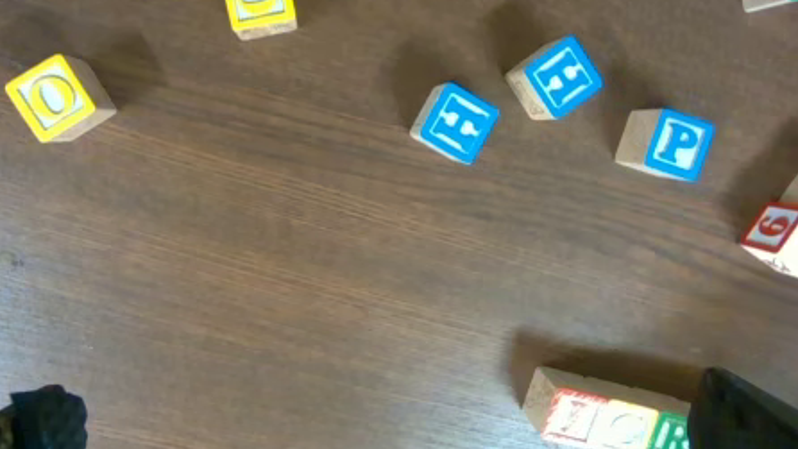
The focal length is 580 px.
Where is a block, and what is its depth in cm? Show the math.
Location: (59, 99)
Edges: (26, 120), (95, 77)
Span in the image = √((95 − 26)² + (120 − 77)²) = 81 px
Actual span ≈ 3.7 cm
Distance = focal length × actual span ÷ span in the image = 580 × 3.7 ÷ 81 = 26.5 cm
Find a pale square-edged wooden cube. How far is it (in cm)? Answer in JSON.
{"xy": [795, 238], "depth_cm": 30.4}
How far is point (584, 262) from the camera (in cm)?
32.8
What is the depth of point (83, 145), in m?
0.296
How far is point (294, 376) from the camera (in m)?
0.322
